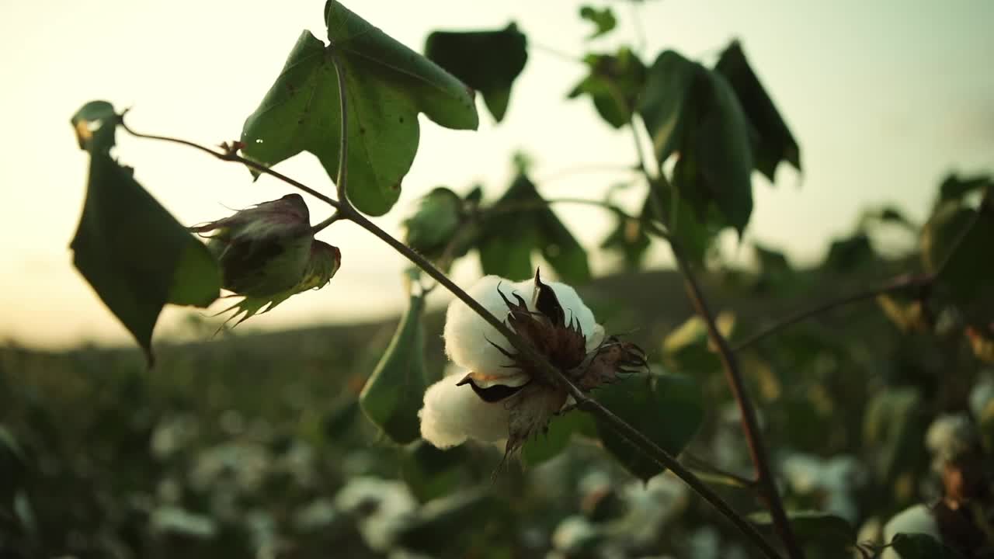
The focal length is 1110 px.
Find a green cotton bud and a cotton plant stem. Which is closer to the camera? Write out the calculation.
Green cotton bud: pixel (262, 247), depth ≈ 42.5 cm
Cotton plant stem: pixel (728, 367), depth ≈ 64.5 cm
Compare the depths: 42.5 < 64.5
Answer: green cotton bud
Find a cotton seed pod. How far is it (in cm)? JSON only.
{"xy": [512, 372], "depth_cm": 43.6}
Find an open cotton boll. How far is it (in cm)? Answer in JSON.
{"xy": [479, 331], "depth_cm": 44.4}
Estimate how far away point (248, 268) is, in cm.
42.6
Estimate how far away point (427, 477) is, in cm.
70.8
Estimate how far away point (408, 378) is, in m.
0.541
